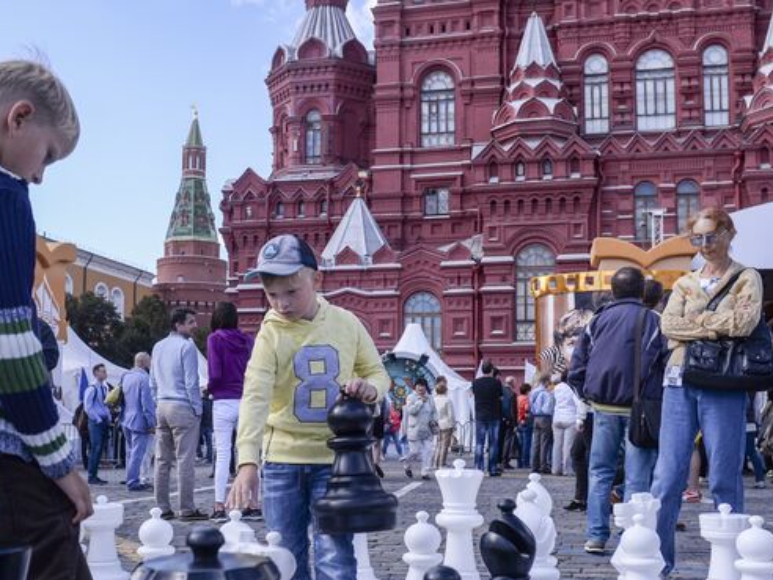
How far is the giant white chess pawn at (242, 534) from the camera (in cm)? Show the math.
Edge pixels: (238, 510), (238, 551)
Actual size ~ 14.0 cm
Apparent size = 551 - 510 = 41 px
Focal length ~ 860 px
Distance from the camera = focal length * actual size / apparent size = 860 * 14.0 / 41 = 293.7 cm
